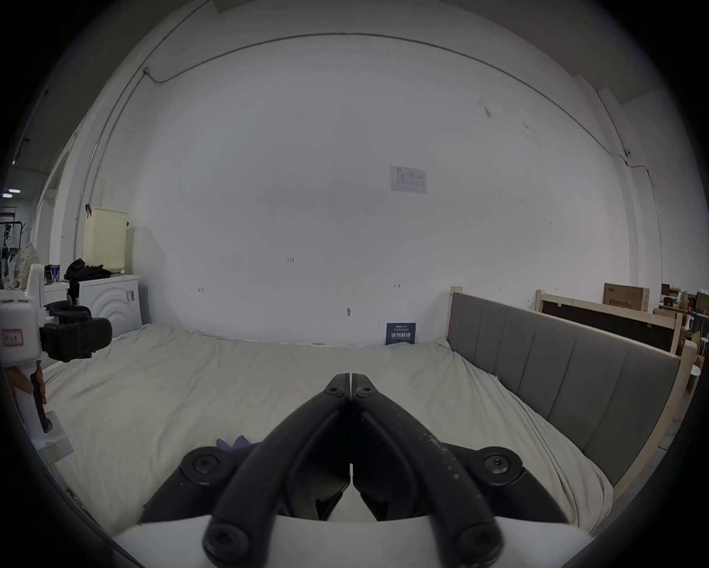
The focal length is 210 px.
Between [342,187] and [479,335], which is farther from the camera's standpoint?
[342,187]

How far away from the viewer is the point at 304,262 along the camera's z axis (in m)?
1.16

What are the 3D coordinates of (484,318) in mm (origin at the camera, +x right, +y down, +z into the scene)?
(548, 143, 772)

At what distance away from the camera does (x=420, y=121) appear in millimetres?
1099

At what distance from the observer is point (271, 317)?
1.17 m

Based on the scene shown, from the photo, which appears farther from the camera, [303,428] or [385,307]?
[385,307]

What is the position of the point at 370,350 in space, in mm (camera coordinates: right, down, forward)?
(81, 344, 1065)

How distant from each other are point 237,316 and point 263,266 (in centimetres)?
36.0

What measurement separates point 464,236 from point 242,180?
1442mm

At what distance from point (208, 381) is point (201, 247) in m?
0.93

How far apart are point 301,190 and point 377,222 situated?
0.48 m

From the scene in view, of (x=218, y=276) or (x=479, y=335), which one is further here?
(x=218, y=276)

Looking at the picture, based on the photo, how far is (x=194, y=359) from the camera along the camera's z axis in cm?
71.5

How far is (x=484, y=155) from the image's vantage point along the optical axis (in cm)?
113.0

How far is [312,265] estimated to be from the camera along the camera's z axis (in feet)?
3.80

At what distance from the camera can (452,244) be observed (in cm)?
117.8

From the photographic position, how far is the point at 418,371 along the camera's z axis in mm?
793

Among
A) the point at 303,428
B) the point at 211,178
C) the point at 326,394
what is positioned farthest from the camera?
the point at 211,178

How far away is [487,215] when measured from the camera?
1.17 m

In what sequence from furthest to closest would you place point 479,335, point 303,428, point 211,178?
1. point 211,178
2. point 479,335
3. point 303,428

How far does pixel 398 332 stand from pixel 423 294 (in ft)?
0.89

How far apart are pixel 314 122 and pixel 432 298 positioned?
134.5cm

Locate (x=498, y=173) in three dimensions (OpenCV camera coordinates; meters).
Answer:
(1.038, -0.802, 1.144)
